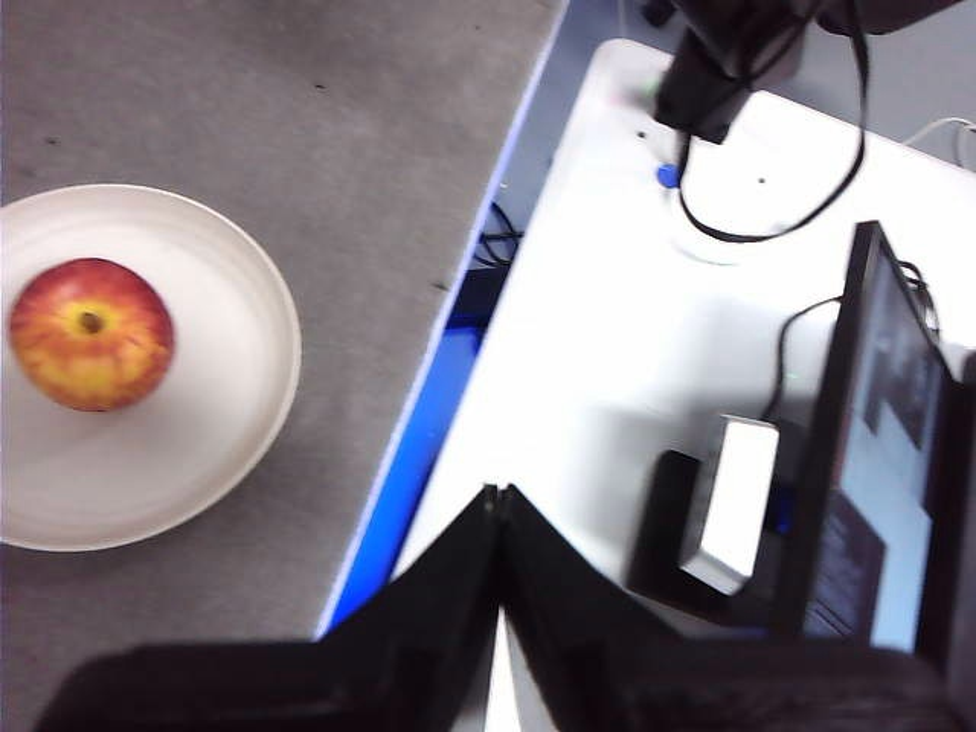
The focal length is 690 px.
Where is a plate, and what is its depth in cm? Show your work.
Pixel: (93, 479)
Edge pixels: (150, 189), (150, 536)
Apparent size = 536 − 189 = 347 px
True size ≈ 18.8 cm
Depth = focal length × true size ÷ apparent size = 690 × 18.8 ÷ 347 = 37.4 cm
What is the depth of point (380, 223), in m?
0.436
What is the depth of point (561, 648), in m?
0.075
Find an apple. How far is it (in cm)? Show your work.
Pixel: (89, 324)
Edge pixels: (58, 266), (127, 404)
Apparent size = √((127 − 58)² + (404 − 266)²) = 154 px
True size ≈ 7.4 cm
Depth = focal length × true size ÷ apparent size = 690 × 7.4 ÷ 154 = 33.2 cm
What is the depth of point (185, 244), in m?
0.392
